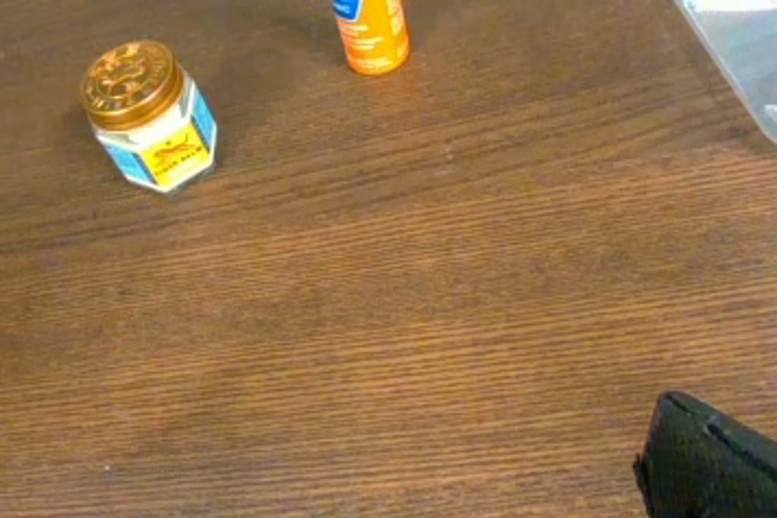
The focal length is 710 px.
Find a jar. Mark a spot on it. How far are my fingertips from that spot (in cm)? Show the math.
Where the fingertips would meet: at (301, 436), depth: about 9.5 cm
Jar: at (149, 119), depth: about 26.3 cm
Forward = object depth - fingertip depth = 26.3 - 9.5 = 16.8 cm
Right of the fingertips: about -5.8 cm
Down from the fingertips: about -5.8 cm
Total distance = sqrt(forward^2 + right^2 + down^2) = sqrt(16.8^2 + (-5.8)^2 + (-5.8)^2) = 18.7 cm
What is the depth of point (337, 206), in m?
0.268
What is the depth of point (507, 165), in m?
0.260
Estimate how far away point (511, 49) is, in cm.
29.5
